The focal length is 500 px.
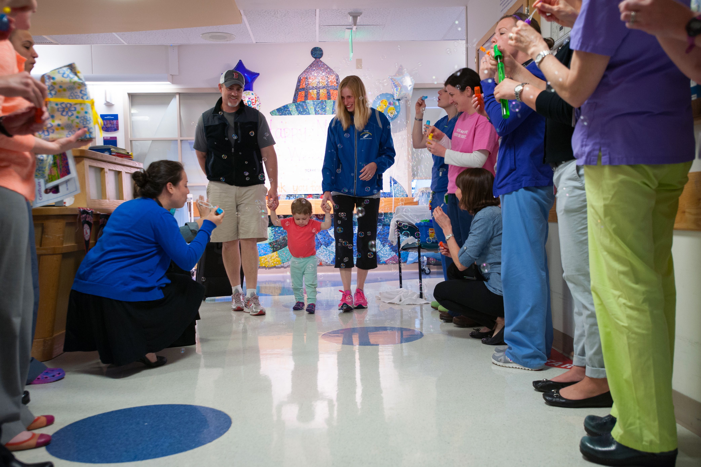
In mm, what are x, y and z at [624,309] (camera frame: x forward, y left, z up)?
(1180, -650, -179)

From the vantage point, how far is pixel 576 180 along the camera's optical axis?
1.62 metres

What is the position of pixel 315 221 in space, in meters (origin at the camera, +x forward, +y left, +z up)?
(3.89, 0.28, 0.09)

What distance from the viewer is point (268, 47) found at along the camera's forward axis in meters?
7.16

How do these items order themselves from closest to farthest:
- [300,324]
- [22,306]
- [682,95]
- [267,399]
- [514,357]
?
[682,95] → [22,306] → [267,399] → [514,357] → [300,324]

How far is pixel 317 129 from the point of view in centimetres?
702

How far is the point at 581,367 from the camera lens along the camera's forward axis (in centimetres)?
178

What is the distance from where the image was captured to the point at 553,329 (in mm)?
2412

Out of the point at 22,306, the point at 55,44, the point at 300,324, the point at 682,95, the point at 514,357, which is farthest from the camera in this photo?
the point at 55,44

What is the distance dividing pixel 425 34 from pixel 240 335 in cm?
439

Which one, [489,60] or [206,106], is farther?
[206,106]

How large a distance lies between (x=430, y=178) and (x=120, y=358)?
5.00m

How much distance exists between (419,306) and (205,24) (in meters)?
3.59

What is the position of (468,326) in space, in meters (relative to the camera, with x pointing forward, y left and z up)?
(3.03, -0.72, -0.57)

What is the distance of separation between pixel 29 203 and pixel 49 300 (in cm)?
96

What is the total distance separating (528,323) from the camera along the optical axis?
2084 millimetres

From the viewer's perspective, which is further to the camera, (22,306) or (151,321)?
(151,321)

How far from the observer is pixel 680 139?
116cm

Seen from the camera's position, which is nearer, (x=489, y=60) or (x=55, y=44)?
(x=489, y=60)

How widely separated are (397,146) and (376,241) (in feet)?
12.0

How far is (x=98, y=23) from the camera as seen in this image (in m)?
4.70

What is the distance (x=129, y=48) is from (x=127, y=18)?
272 centimetres

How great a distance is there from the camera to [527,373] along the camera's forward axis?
2049 millimetres
